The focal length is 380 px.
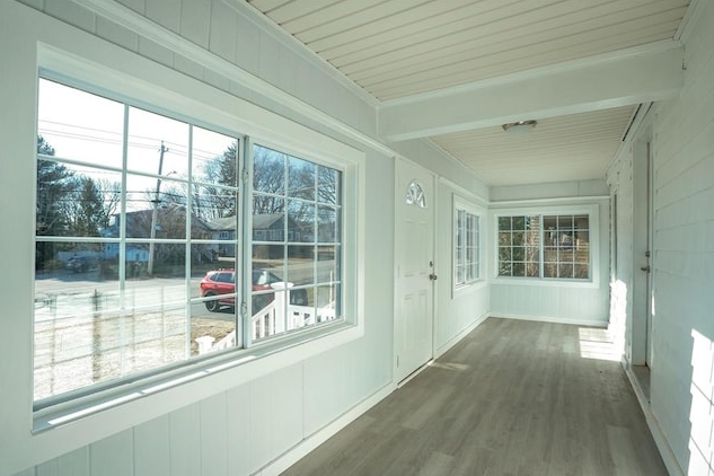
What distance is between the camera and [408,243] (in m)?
3.93

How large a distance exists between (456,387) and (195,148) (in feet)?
10.3

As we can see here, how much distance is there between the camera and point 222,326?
2.04 m

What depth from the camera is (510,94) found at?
9.04 feet

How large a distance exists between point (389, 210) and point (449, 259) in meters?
1.98

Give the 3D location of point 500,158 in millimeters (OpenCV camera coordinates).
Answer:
(1963, -1089, 5262)

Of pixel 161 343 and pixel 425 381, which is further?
pixel 425 381

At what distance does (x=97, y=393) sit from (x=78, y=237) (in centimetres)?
60

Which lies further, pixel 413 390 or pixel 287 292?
pixel 413 390

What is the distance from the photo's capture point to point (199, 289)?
1.91 meters

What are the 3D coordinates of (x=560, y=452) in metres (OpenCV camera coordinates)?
(1.34, 1.41, 2.52)

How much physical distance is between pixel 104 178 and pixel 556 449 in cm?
304

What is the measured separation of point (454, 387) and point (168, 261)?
2.97 m

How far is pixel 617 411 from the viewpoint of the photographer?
3173mm

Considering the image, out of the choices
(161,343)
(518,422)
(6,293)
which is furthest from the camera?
(518,422)

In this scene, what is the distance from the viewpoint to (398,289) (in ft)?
12.1

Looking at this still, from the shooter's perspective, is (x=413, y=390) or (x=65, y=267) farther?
(x=413, y=390)

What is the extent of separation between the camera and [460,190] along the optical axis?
5636mm

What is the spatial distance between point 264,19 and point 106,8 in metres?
0.83

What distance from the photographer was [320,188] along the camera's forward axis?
280 centimetres

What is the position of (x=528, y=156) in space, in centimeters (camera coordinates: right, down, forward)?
(226, -108, 507)

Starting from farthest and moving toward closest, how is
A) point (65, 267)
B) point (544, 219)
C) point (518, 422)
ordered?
point (544, 219) > point (518, 422) > point (65, 267)

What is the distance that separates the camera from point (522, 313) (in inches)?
281
